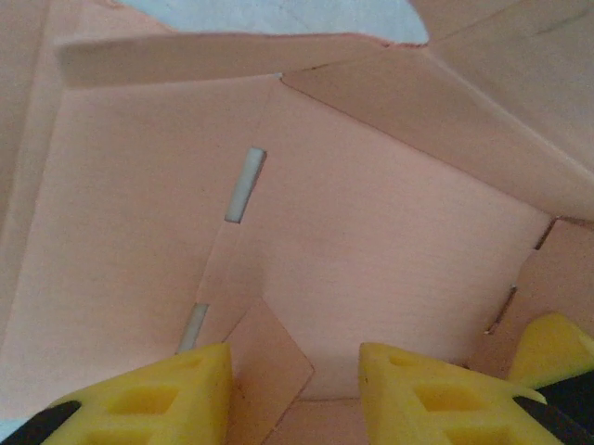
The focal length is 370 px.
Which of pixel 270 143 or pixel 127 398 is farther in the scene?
pixel 270 143

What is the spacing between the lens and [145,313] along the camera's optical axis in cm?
9.6

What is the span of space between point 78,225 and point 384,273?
97mm

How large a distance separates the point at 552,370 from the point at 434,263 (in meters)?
0.052

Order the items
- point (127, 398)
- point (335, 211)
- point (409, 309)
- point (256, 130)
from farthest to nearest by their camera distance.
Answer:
point (409, 309) > point (335, 211) > point (256, 130) > point (127, 398)

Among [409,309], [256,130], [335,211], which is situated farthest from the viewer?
[409,309]

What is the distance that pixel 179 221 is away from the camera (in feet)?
0.297

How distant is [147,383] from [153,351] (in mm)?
35

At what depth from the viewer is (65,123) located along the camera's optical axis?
0.238 feet

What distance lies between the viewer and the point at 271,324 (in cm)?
9.8

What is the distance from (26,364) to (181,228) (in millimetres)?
49

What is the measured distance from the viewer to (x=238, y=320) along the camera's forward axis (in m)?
0.110

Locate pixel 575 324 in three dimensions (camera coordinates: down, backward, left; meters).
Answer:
(0.039, -0.139, -0.109)

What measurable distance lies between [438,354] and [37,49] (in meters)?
0.178

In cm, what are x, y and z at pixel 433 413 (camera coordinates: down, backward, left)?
(3.1, -5.9, -2.3)

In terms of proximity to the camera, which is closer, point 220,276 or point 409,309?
point 220,276

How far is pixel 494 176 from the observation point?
0.125m

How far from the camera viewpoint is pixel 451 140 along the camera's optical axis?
10.2 centimetres

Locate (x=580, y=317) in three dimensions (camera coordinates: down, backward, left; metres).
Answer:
(0.037, -0.141, -0.113)

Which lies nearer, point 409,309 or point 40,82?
point 40,82

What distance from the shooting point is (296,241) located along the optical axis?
10.8 cm

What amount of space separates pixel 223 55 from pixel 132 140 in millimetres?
27

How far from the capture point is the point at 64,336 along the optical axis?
0.089 metres
